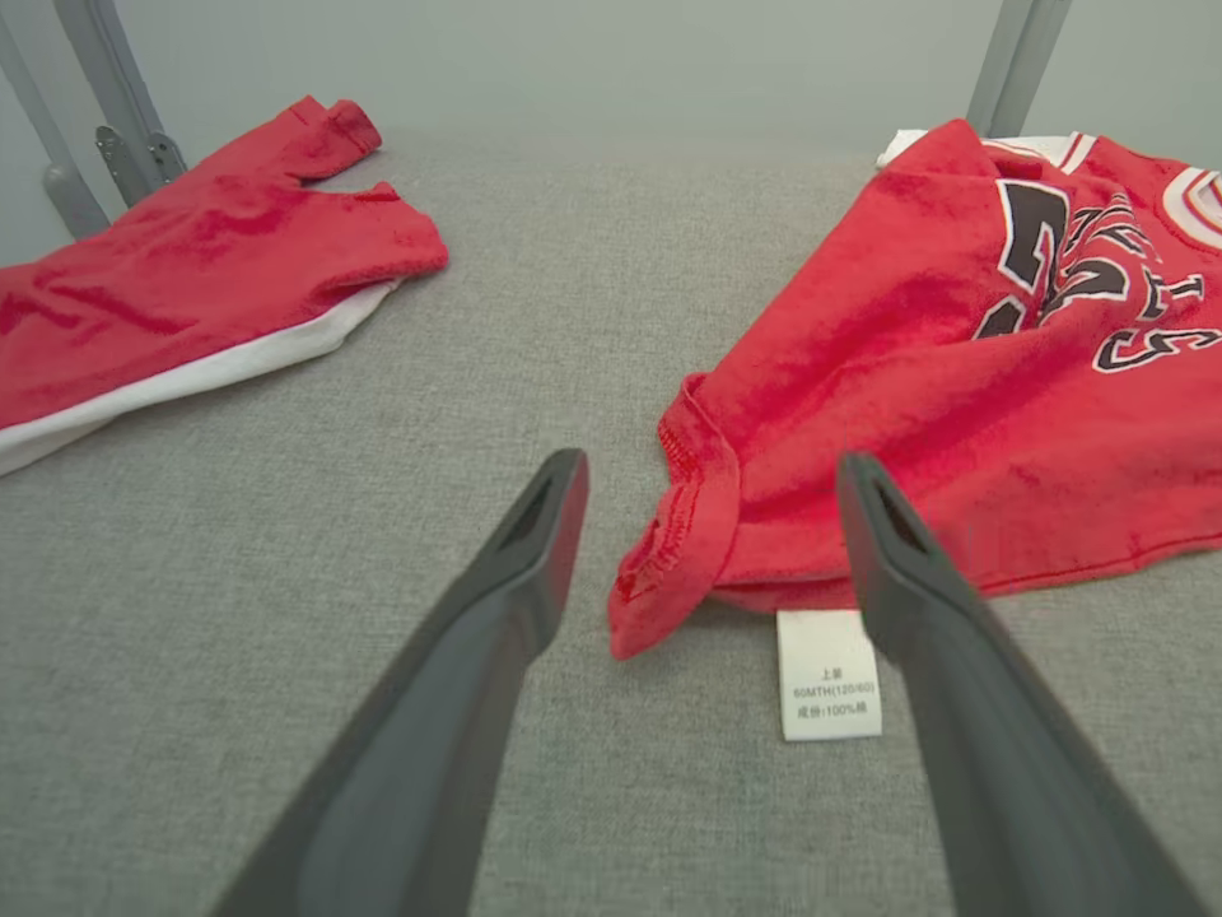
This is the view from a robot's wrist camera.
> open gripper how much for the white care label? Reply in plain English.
About 2.5 cm, judging by the image.
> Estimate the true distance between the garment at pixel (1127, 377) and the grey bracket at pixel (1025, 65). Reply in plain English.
That's roughly 61.3 cm.
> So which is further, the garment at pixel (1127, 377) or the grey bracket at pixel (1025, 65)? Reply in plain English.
The farther one is the grey bracket.
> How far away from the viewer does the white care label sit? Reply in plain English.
I'd say 16.3 cm.
